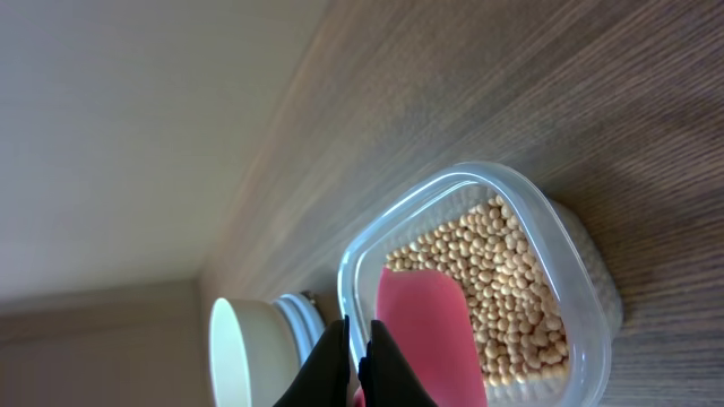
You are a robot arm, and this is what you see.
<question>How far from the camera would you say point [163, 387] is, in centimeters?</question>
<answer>102.1</answer>
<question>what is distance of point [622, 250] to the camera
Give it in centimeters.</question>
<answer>17.6</answer>
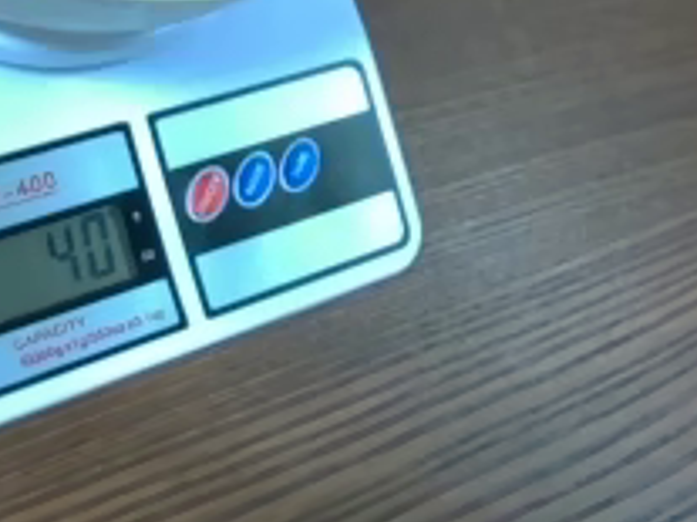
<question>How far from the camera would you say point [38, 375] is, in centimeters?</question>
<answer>26.2</answer>
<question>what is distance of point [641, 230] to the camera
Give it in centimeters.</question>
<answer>37.7</answer>
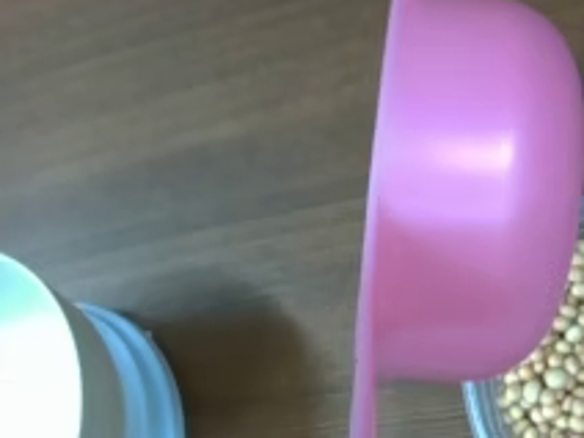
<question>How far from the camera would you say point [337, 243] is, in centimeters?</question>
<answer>46.5</answer>
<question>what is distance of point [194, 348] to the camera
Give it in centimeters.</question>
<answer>48.3</answer>
